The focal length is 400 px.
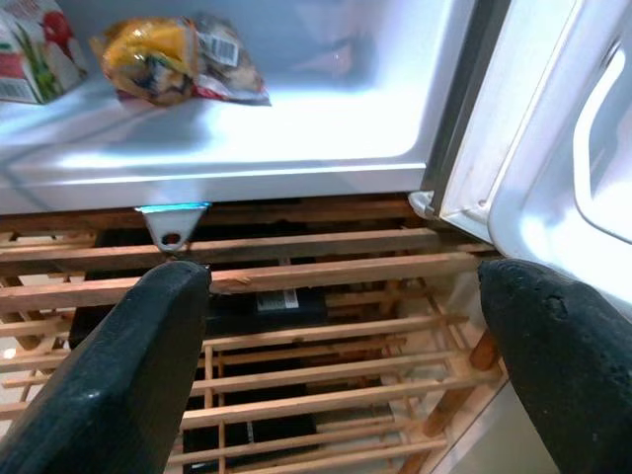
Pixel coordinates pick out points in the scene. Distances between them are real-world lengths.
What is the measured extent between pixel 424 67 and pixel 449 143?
6.0 cm

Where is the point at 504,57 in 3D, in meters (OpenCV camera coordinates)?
(0.099, -0.092, 0.209)

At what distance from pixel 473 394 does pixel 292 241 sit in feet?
1.262

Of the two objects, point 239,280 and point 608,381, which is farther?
point 239,280

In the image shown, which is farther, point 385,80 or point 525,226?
point 385,80

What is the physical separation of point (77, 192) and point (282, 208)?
5.59 inches

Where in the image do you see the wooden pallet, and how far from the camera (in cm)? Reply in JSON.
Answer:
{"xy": [308, 275], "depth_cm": 27.5}

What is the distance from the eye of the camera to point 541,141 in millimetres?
210

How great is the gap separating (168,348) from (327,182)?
0.244 metres

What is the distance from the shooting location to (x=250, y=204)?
307 mm

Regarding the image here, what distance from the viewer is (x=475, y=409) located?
53.0 cm

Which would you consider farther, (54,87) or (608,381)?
(54,87)

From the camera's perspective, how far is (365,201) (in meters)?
0.326

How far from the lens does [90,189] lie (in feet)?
0.885

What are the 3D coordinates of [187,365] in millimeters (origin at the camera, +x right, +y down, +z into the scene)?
(-26, 27, 81)

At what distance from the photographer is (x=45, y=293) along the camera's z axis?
0.241 meters

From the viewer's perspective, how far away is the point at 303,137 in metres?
0.316

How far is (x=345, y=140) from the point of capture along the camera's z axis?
31.7 cm
